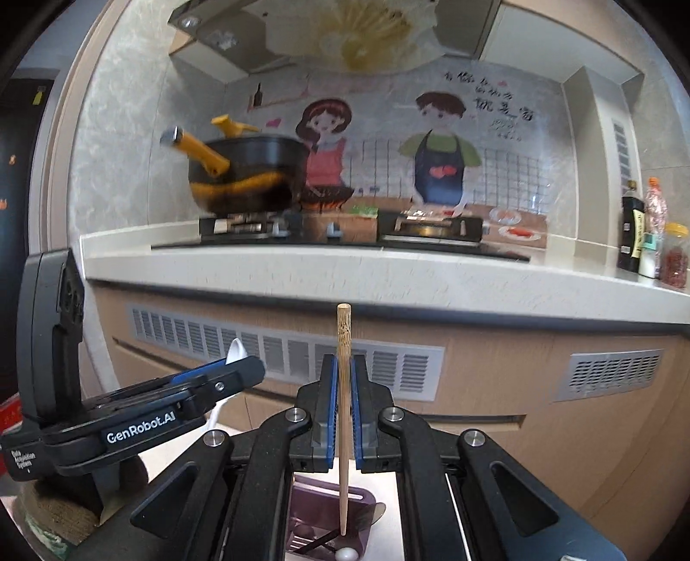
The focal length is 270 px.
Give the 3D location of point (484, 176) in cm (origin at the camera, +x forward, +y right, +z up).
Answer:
(70.2, 45.1, 37.1)

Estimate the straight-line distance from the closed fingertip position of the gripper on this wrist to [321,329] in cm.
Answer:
19.9

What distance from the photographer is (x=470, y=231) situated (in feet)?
1.480

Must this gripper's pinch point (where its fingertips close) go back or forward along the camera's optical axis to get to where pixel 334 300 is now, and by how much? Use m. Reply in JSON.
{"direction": "forward", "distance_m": 0.158}

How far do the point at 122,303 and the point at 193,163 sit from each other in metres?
0.351

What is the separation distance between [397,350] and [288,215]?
0.492 metres

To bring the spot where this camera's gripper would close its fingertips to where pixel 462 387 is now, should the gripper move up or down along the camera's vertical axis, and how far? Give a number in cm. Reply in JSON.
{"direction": "down", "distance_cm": 8.5}

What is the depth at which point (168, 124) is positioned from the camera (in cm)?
60.2

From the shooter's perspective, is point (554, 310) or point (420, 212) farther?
point (420, 212)

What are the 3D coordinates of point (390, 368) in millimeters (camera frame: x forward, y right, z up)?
(317, 59, -94)

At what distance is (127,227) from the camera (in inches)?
21.78

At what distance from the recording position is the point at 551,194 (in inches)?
25.53

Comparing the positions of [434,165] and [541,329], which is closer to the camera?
[541,329]

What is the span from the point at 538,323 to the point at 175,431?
0.355 meters

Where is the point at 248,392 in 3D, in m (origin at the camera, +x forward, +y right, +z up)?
(0.401, -0.158, -0.166)

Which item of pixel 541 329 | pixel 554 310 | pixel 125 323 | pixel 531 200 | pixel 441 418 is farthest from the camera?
pixel 531 200

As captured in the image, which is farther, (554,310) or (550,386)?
(550,386)

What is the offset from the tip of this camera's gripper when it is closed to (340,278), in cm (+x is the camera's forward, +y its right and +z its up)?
(14.9, -0.5, 5.2)

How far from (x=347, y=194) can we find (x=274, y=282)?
61.7 cm

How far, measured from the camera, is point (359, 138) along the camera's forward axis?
30.10 inches

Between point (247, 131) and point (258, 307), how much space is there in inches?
19.65

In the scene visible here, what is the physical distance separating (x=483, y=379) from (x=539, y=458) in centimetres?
24.2

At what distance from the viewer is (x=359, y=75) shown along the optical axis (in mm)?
696

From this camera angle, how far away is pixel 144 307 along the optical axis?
40.8cm

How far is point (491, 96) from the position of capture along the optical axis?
1.996 ft

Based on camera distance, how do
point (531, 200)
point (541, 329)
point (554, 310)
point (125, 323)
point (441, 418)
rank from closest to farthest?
point (554, 310)
point (541, 329)
point (441, 418)
point (125, 323)
point (531, 200)

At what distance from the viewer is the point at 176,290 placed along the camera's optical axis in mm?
373
